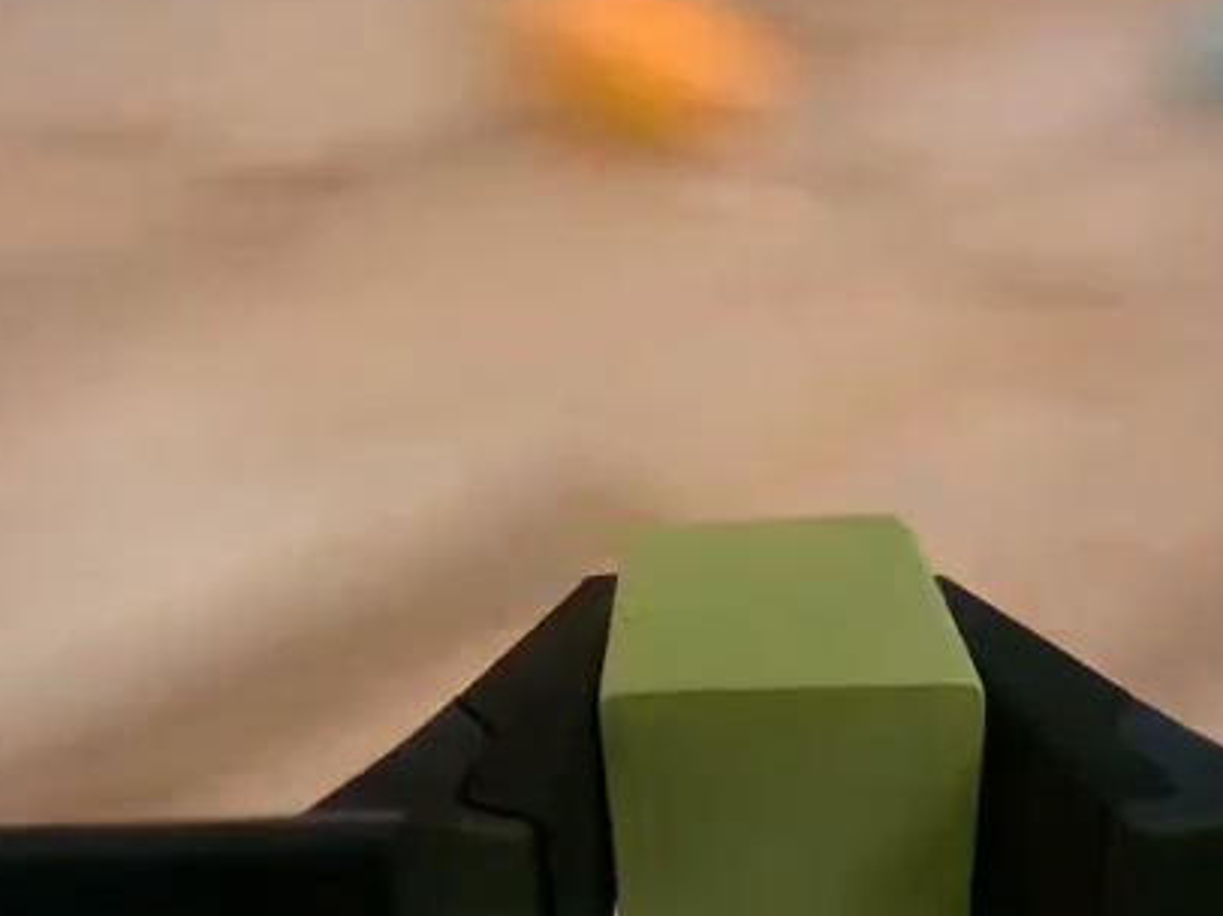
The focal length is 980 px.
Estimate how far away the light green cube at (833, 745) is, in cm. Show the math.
Physical size ≈ 3.0 cm
Edges: (603, 745), (983, 745)
Size in pixels = 983 − 603 = 380 px
Distance from the camera = focal length × physical size ÷ size in pixels = 980 × 3.0 ÷ 380 = 7.7 cm
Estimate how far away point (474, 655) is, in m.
0.237
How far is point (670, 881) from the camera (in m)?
0.082
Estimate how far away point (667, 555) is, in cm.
10.0
